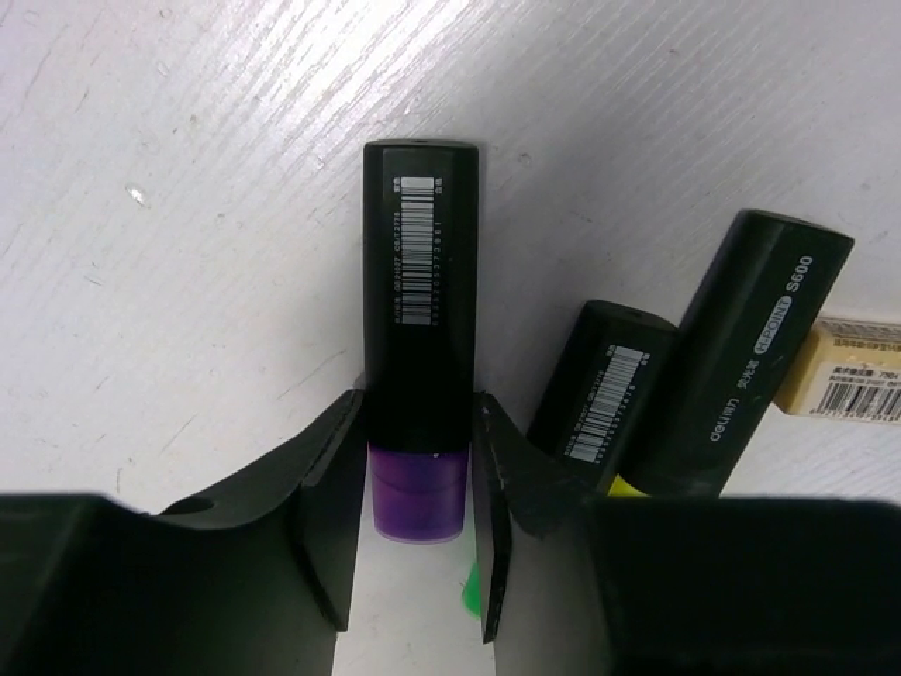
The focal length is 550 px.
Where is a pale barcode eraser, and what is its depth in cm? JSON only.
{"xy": [842, 376], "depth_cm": 12.8}
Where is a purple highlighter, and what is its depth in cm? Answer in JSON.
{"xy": [420, 183], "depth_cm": 11.6}
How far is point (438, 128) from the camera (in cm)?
12.0
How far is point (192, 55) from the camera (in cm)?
11.6
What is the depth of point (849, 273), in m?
0.13
